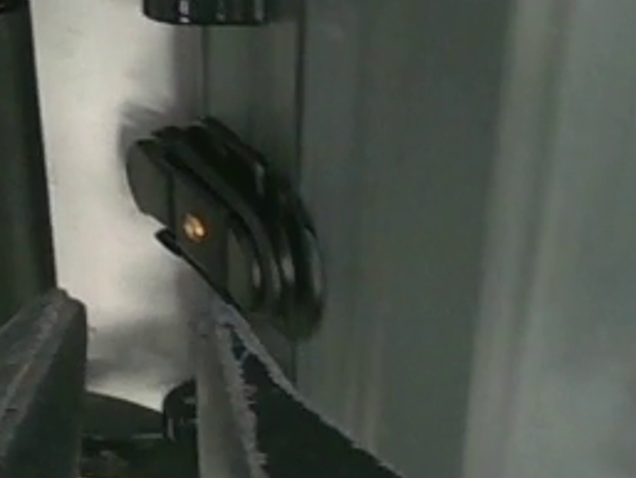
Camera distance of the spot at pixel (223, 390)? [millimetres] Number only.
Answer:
110
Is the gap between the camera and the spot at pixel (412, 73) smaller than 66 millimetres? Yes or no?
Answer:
no
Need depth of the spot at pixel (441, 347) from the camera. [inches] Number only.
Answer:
7.1
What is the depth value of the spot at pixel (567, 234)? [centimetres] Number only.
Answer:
17.5
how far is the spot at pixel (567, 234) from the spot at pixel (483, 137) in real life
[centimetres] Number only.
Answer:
2.5
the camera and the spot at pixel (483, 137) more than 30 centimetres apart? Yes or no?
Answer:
no
